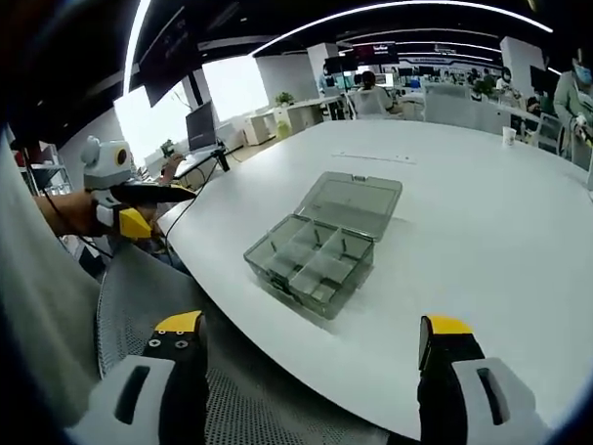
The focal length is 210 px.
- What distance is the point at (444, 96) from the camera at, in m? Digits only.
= 0.726
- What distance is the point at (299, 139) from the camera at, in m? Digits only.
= 1.047
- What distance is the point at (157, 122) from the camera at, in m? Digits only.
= 2.877
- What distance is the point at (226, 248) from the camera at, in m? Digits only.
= 0.421
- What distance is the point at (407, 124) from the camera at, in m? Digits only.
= 0.871
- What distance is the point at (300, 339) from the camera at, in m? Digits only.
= 0.226
